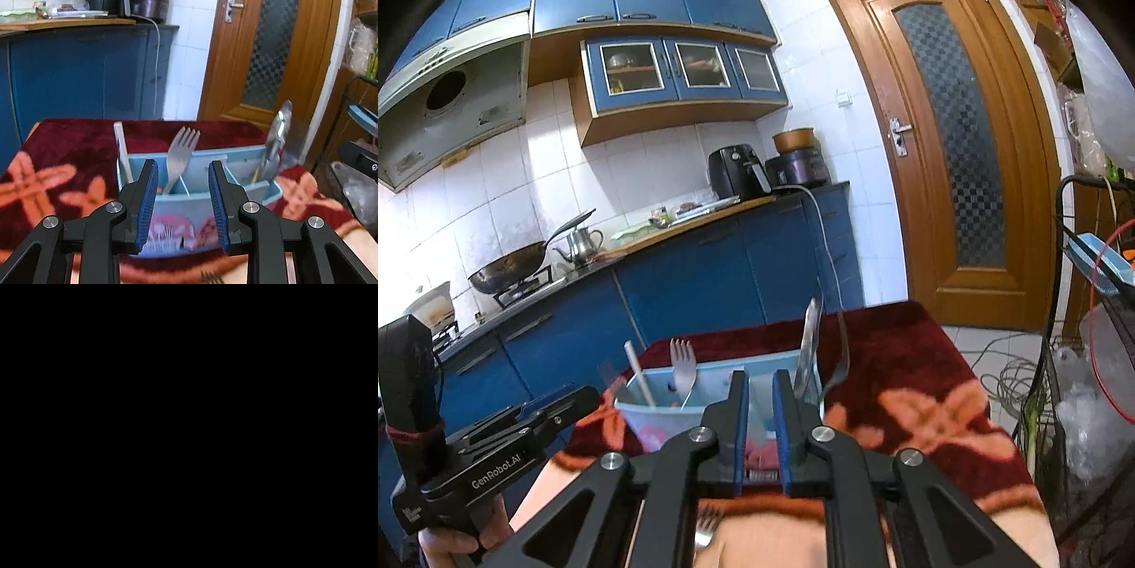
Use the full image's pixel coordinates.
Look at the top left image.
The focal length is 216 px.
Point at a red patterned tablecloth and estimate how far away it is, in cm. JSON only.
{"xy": [68, 147], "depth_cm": 35.6}
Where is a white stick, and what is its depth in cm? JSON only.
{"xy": [122, 147], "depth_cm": 20.2}
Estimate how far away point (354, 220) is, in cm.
26.2
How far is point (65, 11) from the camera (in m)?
0.80
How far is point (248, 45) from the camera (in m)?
1.35
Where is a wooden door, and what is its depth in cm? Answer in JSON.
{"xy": [276, 21], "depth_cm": 125.7}
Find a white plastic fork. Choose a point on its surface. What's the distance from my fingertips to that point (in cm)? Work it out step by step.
Where the fingertips would meet: pixel (185, 166), depth ≈ 13.1 cm
White plastic fork: pixel (181, 151), depth ≈ 22.2 cm
Ahead = object depth - fingertip depth = 22.2 - 13.1 = 9.1 cm
Right of the fingertips ≈ -0.4 cm
Down from the fingertips ≈ 0.8 cm
Total distance = sqrt(ahead^2 + right^2 + down^2) = sqrt(9.1^2 + (-0.4)^2 + 0.8^2) = 9.1 cm
